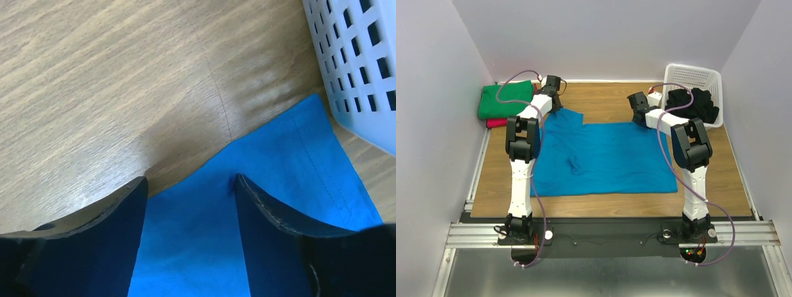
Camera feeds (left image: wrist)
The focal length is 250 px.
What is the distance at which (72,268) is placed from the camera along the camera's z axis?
6.2 centimetres

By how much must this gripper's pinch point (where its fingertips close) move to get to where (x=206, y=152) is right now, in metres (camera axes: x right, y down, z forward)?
(0.010, -0.018, 0.002)

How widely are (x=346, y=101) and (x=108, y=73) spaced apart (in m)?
0.132

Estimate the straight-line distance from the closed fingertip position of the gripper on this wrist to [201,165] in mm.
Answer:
12

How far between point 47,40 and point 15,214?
109 mm

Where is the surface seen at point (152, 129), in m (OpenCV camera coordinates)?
(-0.029, -0.013, 0.150)

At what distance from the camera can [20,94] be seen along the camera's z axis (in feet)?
0.486

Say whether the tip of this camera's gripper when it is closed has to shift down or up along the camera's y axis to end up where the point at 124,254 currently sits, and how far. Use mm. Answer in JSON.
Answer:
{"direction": "down", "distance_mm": 25}

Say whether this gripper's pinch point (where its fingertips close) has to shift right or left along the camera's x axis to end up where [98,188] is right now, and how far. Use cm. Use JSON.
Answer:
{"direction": "left", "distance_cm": 5.8}

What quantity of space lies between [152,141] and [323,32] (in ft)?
0.361

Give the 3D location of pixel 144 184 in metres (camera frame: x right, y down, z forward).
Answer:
(-0.031, 0.019, 0.138)

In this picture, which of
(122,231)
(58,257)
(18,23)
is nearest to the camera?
(58,257)

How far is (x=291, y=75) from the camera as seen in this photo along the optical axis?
14.8 cm

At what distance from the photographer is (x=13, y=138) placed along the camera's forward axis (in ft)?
0.491

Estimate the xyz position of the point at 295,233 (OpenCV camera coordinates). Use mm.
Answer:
(25, 21, 62)

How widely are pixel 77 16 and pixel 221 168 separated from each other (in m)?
0.127

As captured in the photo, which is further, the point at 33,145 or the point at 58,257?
the point at 33,145

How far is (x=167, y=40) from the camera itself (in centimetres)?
14.7

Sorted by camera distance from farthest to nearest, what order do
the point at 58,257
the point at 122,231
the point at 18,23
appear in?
the point at 18,23
the point at 122,231
the point at 58,257

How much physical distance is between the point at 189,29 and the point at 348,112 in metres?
0.100

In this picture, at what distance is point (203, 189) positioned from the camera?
152mm

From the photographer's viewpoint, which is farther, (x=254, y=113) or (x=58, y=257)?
(x=254, y=113)

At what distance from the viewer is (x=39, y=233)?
0.067 metres

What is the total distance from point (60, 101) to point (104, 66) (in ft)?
0.114

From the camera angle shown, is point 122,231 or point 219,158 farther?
point 219,158

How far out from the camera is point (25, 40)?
0.480ft

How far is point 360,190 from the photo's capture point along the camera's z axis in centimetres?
15.3
